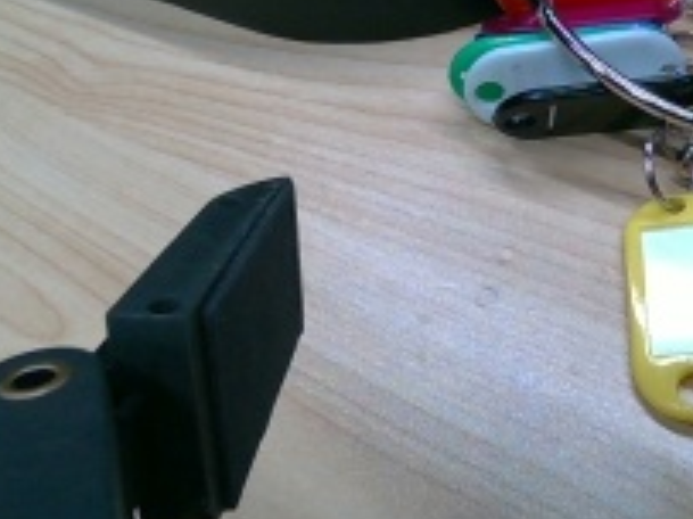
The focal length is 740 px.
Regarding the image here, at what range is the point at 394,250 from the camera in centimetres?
15.5

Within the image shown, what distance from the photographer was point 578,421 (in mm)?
126

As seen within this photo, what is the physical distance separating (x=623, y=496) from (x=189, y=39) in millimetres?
164

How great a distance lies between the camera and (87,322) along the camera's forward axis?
0.161 meters

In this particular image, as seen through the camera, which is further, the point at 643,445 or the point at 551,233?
the point at 551,233

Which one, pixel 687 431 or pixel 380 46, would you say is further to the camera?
pixel 380 46

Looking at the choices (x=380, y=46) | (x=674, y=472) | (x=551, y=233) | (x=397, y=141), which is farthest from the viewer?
(x=380, y=46)

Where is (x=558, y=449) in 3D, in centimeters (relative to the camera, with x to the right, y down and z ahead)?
(3.6, 3.2, 12.4)

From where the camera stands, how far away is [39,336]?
6.36 inches

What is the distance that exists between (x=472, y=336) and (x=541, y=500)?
33mm

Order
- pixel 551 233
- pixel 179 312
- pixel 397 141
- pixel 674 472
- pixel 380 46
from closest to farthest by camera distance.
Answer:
1. pixel 179 312
2. pixel 674 472
3. pixel 551 233
4. pixel 397 141
5. pixel 380 46

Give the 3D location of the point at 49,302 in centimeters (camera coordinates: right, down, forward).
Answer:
(-6.1, 0.8, 16.7)

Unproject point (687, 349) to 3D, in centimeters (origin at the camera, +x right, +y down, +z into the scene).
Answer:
(5.9, 1.6, 12.3)

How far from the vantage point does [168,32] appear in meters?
0.217

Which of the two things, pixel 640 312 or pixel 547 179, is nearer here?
pixel 640 312

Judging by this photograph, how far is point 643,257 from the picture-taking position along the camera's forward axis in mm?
136

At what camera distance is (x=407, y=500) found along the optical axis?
0.125 metres

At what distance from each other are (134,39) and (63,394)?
171 millimetres

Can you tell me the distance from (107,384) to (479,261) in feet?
0.305

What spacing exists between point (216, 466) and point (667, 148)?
11.9 centimetres

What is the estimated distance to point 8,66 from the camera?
0.726 feet

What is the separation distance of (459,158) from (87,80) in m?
0.108

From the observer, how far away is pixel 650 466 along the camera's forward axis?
0.388 feet
